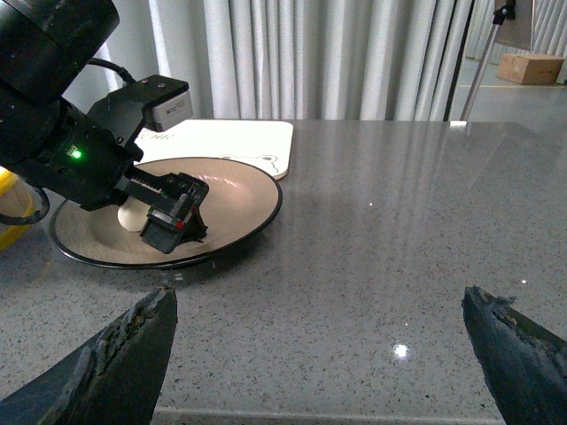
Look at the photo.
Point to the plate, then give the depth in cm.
(257, 223), 33 centimeters
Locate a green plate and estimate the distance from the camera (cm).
not in view
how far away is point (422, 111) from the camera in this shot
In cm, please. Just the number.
78
